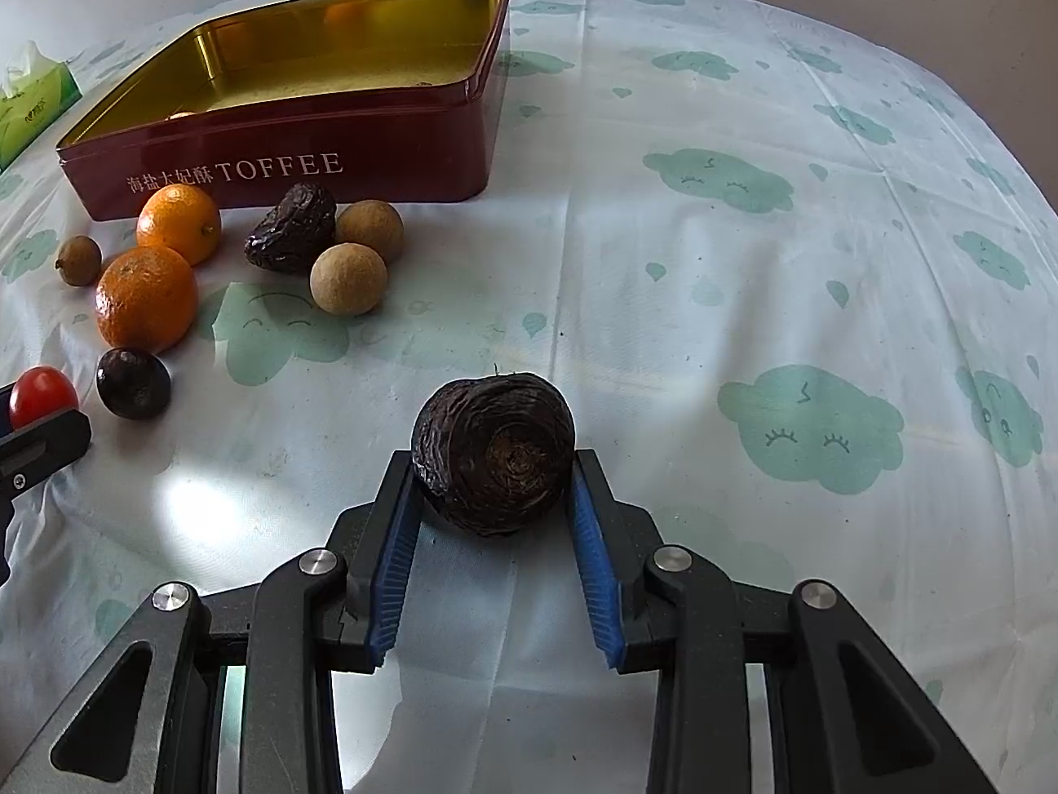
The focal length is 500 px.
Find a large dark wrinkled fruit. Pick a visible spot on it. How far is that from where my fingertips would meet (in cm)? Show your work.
Where the fingertips would meet: pixel (497, 477), depth: about 12.9 cm
Large dark wrinkled fruit: pixel (493, 441), depth: about 10.8 cm
Forward = object depth - fingertip depth = 10.8 - 12.9 = -2.1 cm
Right of the fingertips: about -0.1 cm
Down from the fingertips: about -1.4 cm
Straight-line distance = sqrt(forward^2 + right^2 + down^2) = sqrt((-2.1)^2 + (-0.1)^2 + (-1.4)^2) = 2.5 cm
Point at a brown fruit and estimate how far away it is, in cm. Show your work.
Location: (347, 279)
Opposite edges: (310, 279), (387, 279)
Apparent span = 387 - 310 = 77 px
Real span: about 2.5 cm
Depth = focal length * real span / apparent span = 500 * 2.5 / 77 = 16.2 cm
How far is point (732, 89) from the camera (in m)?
0.266
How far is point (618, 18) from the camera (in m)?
0.343
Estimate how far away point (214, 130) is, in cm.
17.3
